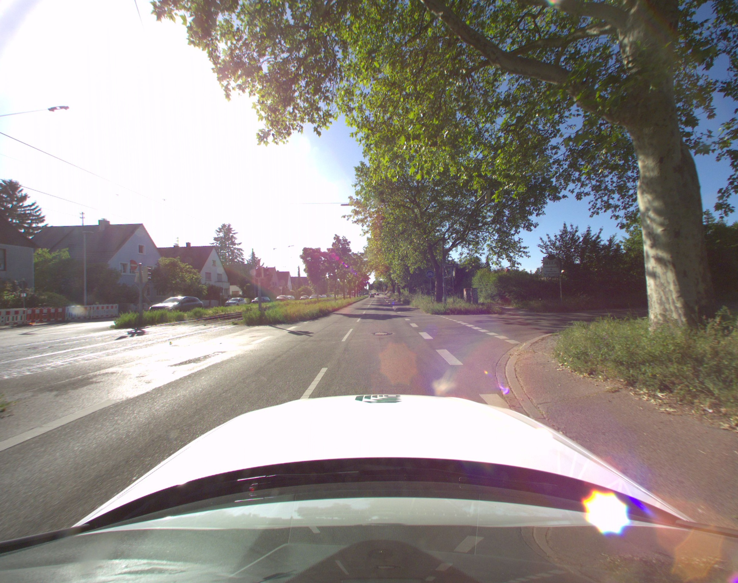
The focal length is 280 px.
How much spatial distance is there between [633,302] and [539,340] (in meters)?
14.1

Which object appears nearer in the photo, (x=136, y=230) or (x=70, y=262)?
(x=70, y=262)

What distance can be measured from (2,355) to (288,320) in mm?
9223

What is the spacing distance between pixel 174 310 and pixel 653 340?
1021 inches

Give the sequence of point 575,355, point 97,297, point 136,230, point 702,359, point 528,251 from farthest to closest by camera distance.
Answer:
point 136,230 > point 97,297 > point 528,251 > point 575,355 > point 702,359

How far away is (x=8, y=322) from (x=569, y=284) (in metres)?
34.8

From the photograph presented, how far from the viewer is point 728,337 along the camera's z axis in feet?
11.4

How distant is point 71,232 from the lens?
114ft

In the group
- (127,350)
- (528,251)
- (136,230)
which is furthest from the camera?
(136,230)

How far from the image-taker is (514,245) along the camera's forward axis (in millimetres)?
22831

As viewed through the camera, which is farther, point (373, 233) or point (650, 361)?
point (373, 233)

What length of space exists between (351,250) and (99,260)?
1224 inches

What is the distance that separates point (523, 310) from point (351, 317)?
10562 mm

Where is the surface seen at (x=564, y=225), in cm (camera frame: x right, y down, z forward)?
(1248, -417, 1809)

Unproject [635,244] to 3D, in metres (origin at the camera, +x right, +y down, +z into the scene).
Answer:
(17.82, -3.02, 18.84)

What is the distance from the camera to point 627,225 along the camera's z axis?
22.1m

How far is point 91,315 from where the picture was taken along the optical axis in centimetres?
2149

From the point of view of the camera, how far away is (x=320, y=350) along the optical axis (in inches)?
286

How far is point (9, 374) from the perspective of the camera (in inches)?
214

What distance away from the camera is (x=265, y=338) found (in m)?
9.30

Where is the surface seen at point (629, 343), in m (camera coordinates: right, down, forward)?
(3.57, 0.74, 3.86)

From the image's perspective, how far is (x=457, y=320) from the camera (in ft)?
42.7

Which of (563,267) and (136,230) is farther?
(136,230)
